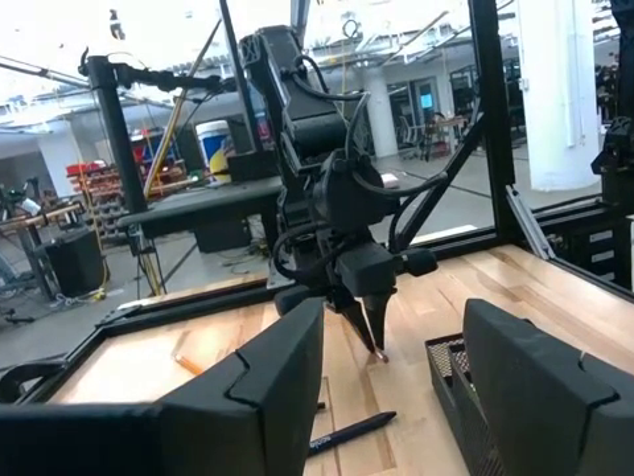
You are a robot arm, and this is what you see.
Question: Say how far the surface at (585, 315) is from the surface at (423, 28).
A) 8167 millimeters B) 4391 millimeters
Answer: B)

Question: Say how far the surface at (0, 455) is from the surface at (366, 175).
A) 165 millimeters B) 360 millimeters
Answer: B)

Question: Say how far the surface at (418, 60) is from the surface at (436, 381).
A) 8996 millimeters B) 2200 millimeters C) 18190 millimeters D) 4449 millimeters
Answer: D)

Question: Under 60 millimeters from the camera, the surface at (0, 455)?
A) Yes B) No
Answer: A)

